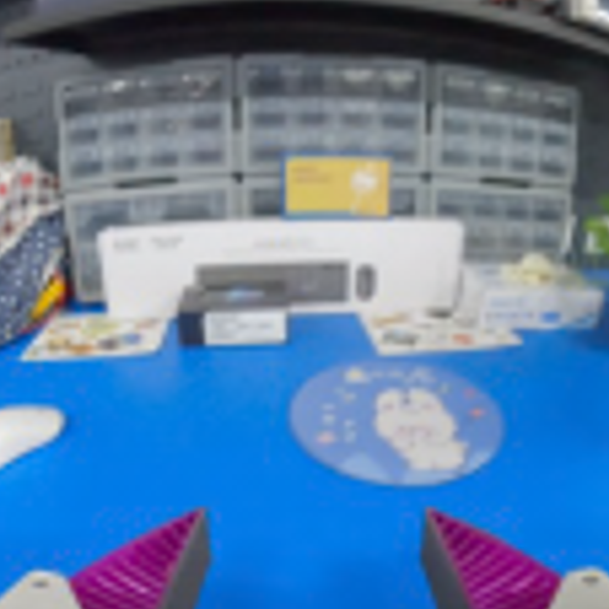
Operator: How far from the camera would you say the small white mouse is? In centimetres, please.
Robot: 38.0cm
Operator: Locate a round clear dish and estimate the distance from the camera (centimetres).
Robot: no round clear dish visible
